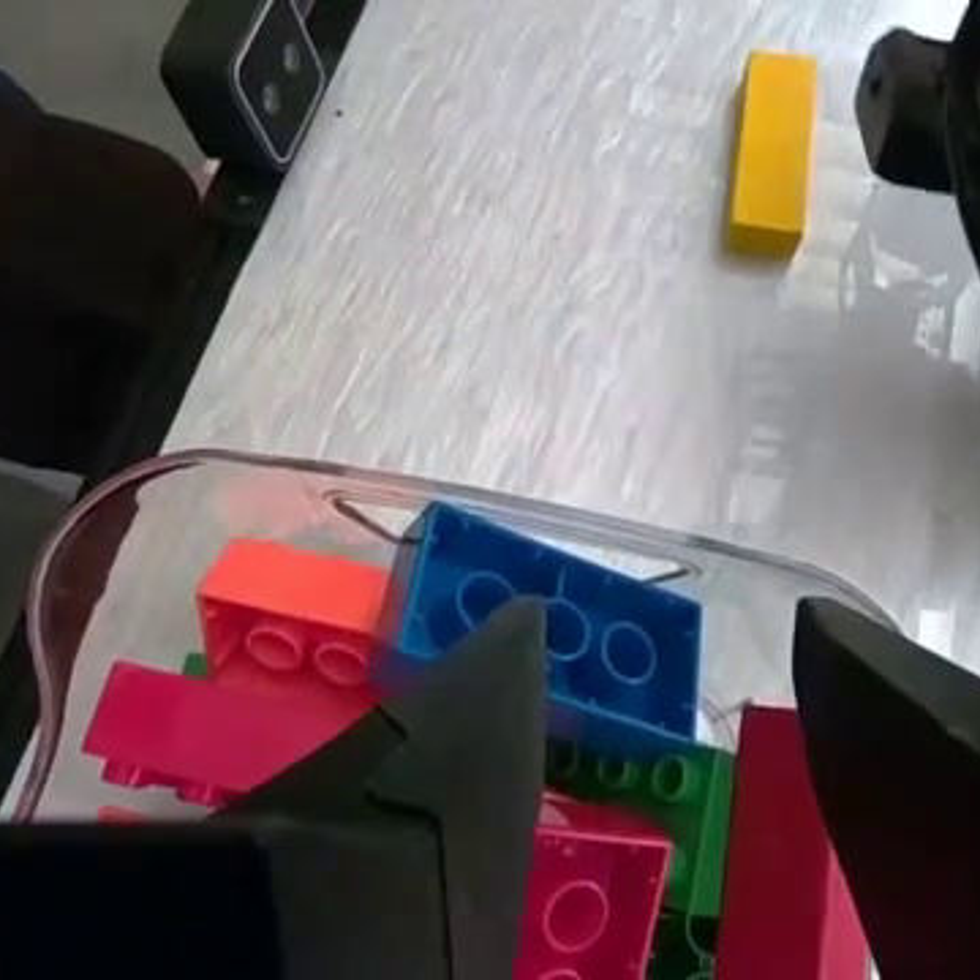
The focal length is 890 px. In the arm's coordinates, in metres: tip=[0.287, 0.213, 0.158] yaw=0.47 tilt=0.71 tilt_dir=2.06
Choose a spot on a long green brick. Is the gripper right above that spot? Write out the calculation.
Long green brick: at (676, 788)
Where the gripper would land: (635, 712)
Offset right in the picture ≈ 0.008 m
Offset up in the picture ≈ -0.014 m
Picture right, in the arm's axes = (cos(yaw), sin(yaw)) = (cos(0.47), sin(0.47)) = (0.892, 0.453)
Picture up, in the arm's axes = (-sin(yaw), cos(yaw)) = (-0.453, 0.892)
Move = offset right × picture right + offset up × picture up = 0.008 × (0.892, 0.453) + (-0.014) × (-0.453, 0.892) = (0.013, -0.009) m
Goal = tip + move = (0.287, 0.213) + (0.013, -0.009) = (0.300, 0.204) m
Distance to move = √(0.013² + (-0.009)²) = 0.016 m
Lined up (within 0.02 m)? 0.016 < 0.02, so yes
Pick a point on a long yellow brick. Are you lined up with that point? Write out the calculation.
Long yellow brick: at (779, 91)
Where the gripper would land: (635, 712)
Offset right in the picture ≈ 0.061 m
Offset up in the picture ≈ 0.228 m
Picture right, in the arm's axes = (cos(yaw), sin(yaw)) = (cos(0.47), sin(0.47)) = (0.892, 0.453)
Picture up, in the arm's axes = (-sin(yaw), cos(yaw)) = (-0.453, 0.892)
Move = offset right × picture right + offset up × picture up = 0.061 × (0.892, 0.453) + 0.228 × (-0.453, 0.892) = (-0.049, 0.231) m
Goal = tip + move = (0.287, 0.213) + (-0.049, 0.231) = (0.238, 0.444) m
Distance to move = √((-0.049)² + 0.231²) = 0.236 m
Lined up (within 0.02 m)? 0.236 ≥ 0.02, so no
